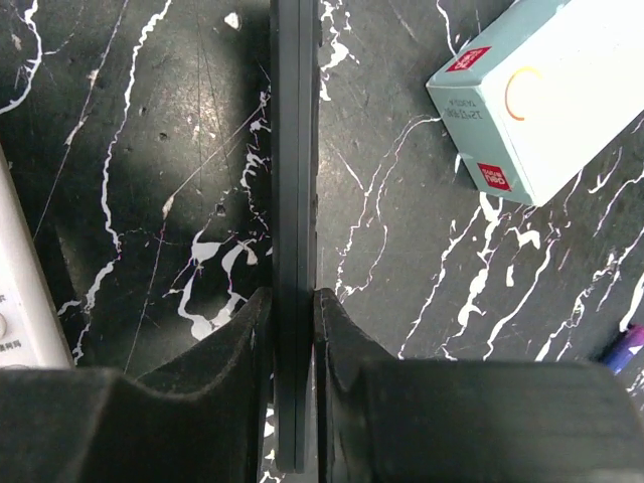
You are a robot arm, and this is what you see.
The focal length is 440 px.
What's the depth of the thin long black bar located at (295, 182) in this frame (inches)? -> 4.5 inches.
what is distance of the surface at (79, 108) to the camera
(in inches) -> 4.9 inches.
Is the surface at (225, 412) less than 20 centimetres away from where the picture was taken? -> Yes.
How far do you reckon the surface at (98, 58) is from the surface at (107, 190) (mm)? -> 38 millimetres.
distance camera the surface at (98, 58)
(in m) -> 0.122 metres.
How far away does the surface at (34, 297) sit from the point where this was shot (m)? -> 0.113 metres.
